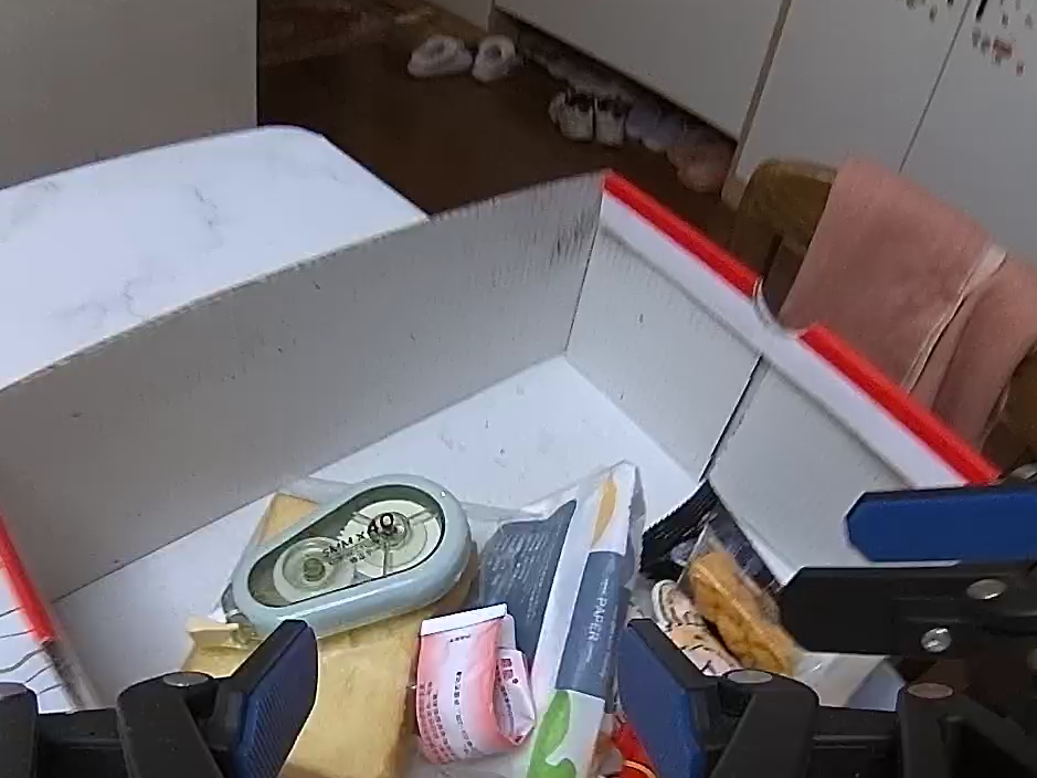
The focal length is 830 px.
> width of the pink packet in centimeters? Format: JSON
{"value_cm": 3.4}
> Which one is closer up, the pink packet or the pink cloth near <903, 274>? Format: JSON
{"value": "pink packet"}
